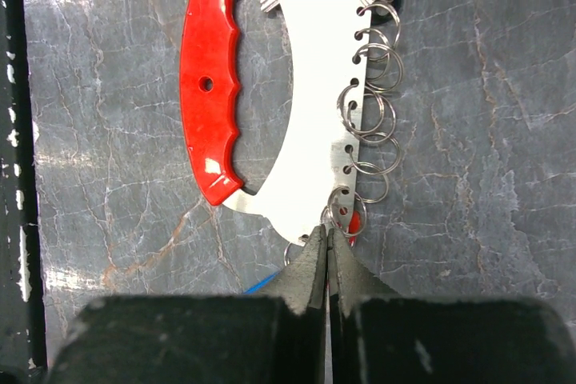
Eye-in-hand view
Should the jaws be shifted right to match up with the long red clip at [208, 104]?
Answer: Nope.
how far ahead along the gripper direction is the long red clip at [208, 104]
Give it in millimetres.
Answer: 56 mm along the approach axis.
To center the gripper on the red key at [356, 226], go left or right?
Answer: Hmm, right.
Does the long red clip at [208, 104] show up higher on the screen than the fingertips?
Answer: Yep.
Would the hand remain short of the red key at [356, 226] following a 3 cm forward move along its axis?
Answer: Nope.
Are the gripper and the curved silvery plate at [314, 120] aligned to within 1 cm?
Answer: Nope.
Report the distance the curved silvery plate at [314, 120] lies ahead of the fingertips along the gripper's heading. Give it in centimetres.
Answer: Looks like 5.0 cm.
